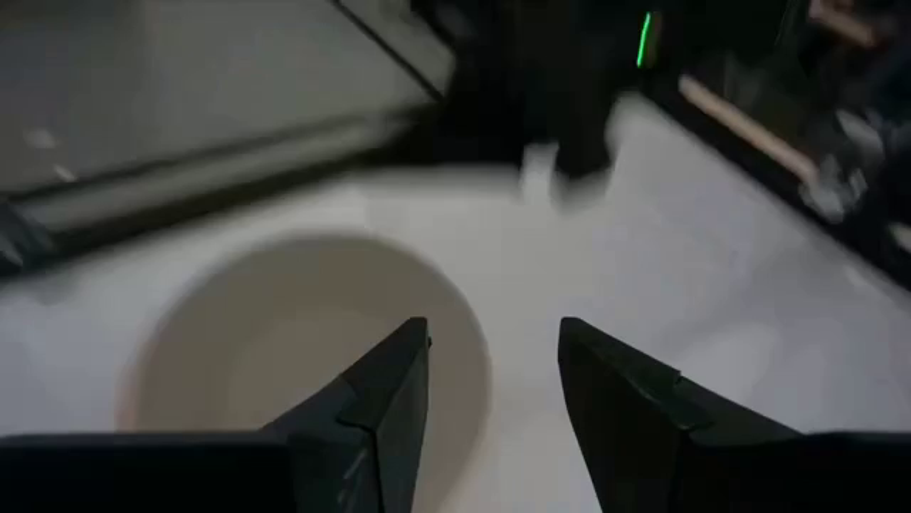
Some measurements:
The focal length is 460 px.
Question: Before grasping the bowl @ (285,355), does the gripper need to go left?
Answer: yes

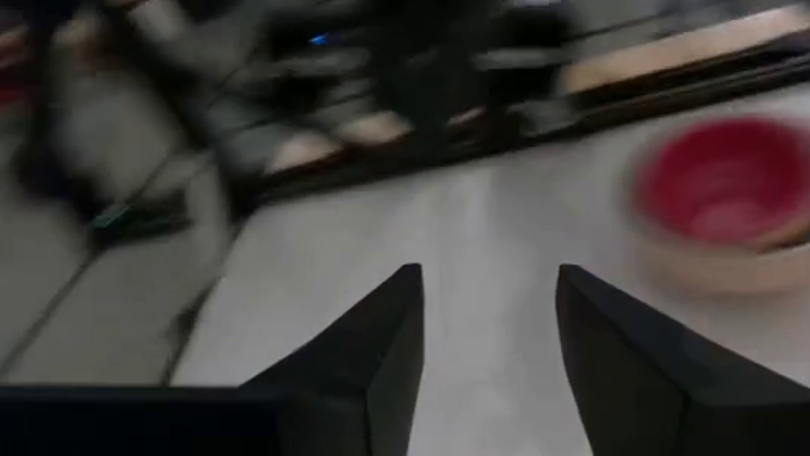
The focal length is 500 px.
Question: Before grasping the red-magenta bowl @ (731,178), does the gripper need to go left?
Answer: no

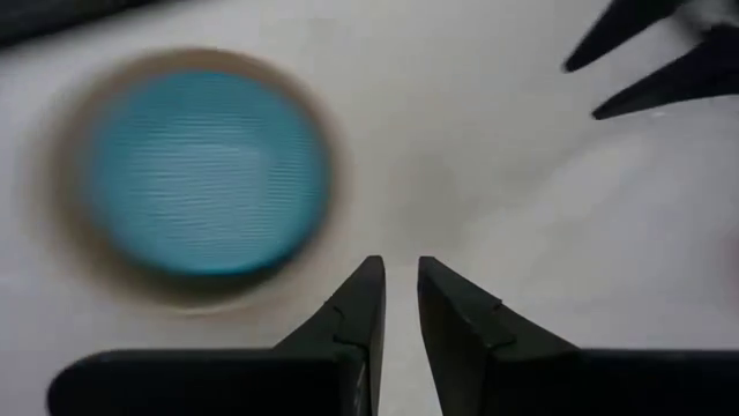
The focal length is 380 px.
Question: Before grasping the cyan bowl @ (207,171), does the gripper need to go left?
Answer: yes

